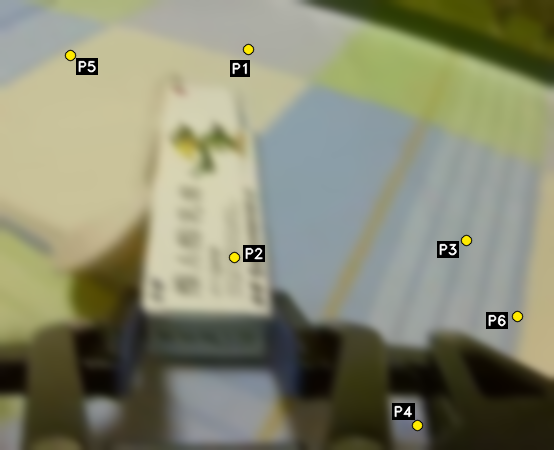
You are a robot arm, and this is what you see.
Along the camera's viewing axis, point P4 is 14.3 centimetres out.
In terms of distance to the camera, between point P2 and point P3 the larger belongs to point P3.
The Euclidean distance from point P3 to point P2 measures 11.9 centimetres.
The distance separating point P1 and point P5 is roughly 11.3 centimetres.
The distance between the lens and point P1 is 31.2 centimetres.
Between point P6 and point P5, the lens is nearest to point P6.
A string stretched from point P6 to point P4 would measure 7.7 centimetres.
